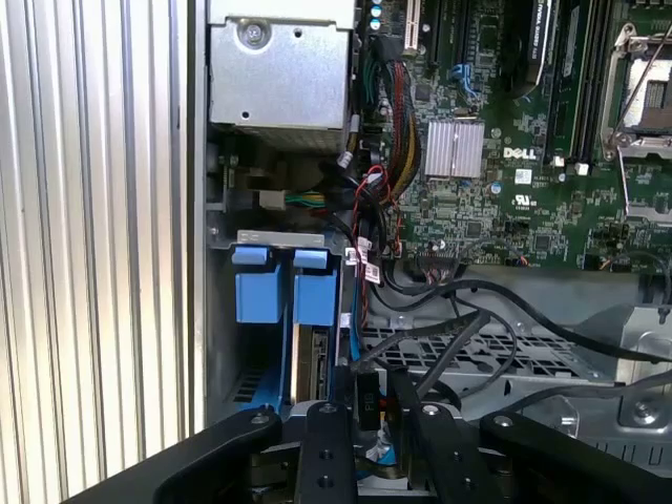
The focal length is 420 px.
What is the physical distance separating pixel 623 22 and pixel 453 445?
0.370 m

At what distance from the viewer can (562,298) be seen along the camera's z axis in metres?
0.363

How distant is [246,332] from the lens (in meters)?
0.313

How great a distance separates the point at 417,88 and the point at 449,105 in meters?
0.029

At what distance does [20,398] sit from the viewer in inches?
15.06

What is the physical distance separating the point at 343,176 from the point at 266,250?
8.3 cm

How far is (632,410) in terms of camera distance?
0.280 m

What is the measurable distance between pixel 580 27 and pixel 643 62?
6.4 centimetres

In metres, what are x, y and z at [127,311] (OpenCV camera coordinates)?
(-0.187, 0.049, 0.373)

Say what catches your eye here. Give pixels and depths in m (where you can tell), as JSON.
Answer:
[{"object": "grey drive cage", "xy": [505, 352]}, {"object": "disk", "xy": [303, 368], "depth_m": 0.227}]

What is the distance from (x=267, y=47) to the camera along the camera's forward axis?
0.187m

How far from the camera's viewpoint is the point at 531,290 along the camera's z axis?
0.363 metres

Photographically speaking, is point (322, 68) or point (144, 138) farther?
point (144, 138)

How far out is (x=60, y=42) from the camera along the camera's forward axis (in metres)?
0.337

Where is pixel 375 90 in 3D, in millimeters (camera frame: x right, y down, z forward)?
(30, -124, 309)

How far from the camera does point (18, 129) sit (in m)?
0.345

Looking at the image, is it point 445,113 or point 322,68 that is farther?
point 445,113

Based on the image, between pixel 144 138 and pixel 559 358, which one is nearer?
pixel 559 358
